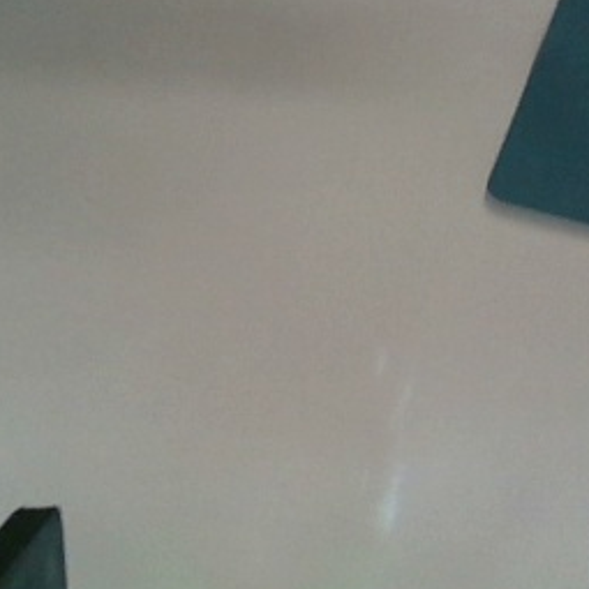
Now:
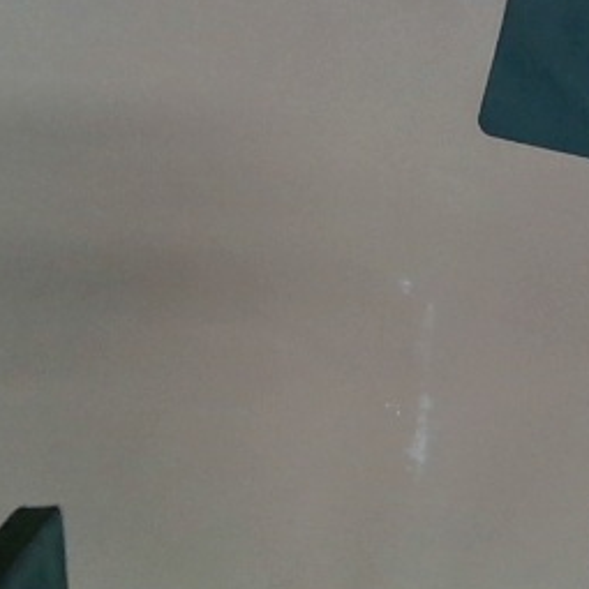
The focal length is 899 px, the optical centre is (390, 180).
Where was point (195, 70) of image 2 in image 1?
[117, 105]
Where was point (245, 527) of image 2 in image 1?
[197, 557]
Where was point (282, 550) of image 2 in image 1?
[237, 578]
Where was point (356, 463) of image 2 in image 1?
[319, 512]
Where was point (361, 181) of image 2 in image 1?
[332, 244]
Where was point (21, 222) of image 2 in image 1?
out of view
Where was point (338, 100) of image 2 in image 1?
[305, 152]
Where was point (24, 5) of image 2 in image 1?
out of view
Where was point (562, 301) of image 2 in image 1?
[569, 382]
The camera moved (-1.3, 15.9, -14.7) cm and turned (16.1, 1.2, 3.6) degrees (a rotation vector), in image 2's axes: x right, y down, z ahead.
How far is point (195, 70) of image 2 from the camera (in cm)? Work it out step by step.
Same point in image 1: (117, 105)
Lens distortion: small
With the camera's turn undone = (117, 105) rotated by (-16.1, -1.2, -3.6) degrees = (95, 379)
Shift in y = 379 − 70 = 309 px
Pixels from centre = 379 − 180 = 199 px
Depth = (focal length × move down − pixels from centre × move ahead) / shift = (899 × 15.9 − 199 × (-14.7)) / 309 = (14294.1 − (-2925.3)) / 309 = 17219.4 / 309 = 55.7 cm
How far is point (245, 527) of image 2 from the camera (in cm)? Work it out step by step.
Same point in image 1: (197, 557)
Lens distortion: small
With the camera's turn undone = (197, 557) rotated by (-16.1, -1.2, -3.6) degrees = (177, 923)
Shift in y = 923 − 527 = 396 px
Pixels from centre = 923 − 180 = 743 px
Depth = (focal length × move down − pixels from centre × move ahead) / shift = (899 × 15.9 − 743 × (-14.7)) / 396 = (14294.1 − (-10922.1)) / 396 = 25216.2 / 396 = 63.7 cm
